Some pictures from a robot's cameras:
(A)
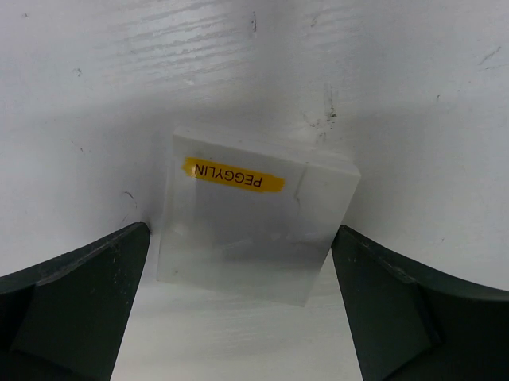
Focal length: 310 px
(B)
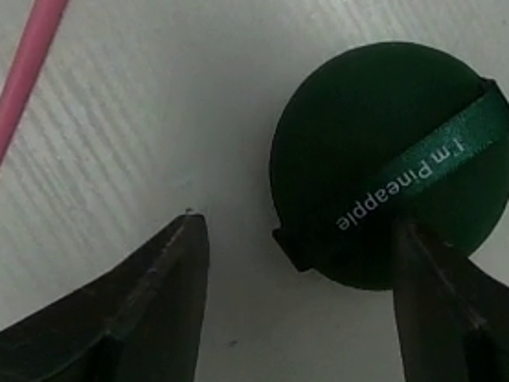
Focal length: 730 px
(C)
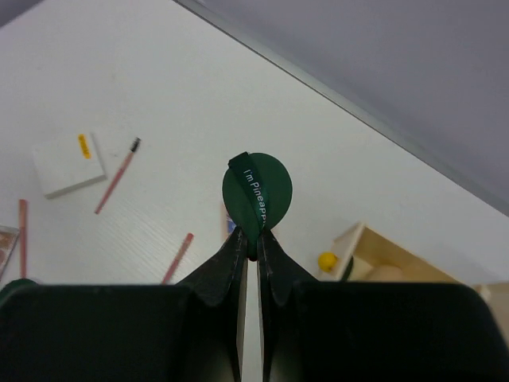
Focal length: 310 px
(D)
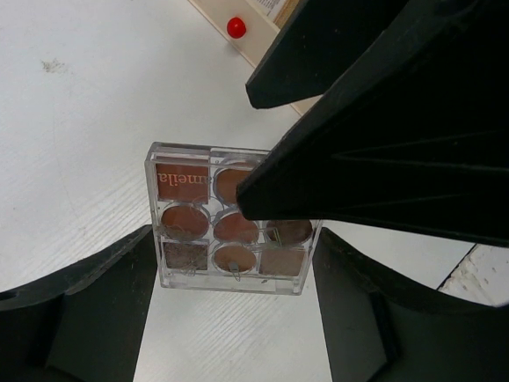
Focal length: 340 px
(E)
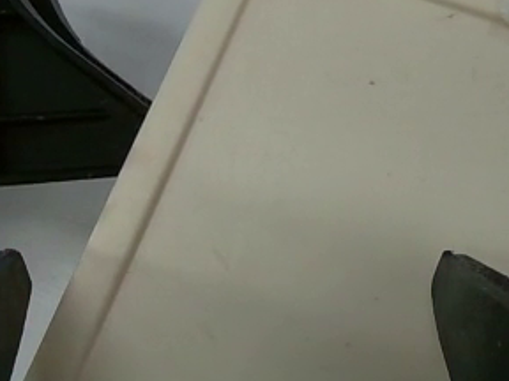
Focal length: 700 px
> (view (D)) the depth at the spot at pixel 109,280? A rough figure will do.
9 cm
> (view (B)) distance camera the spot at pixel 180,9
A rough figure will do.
15 cm
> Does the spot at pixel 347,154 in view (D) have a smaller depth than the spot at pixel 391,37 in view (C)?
Yes
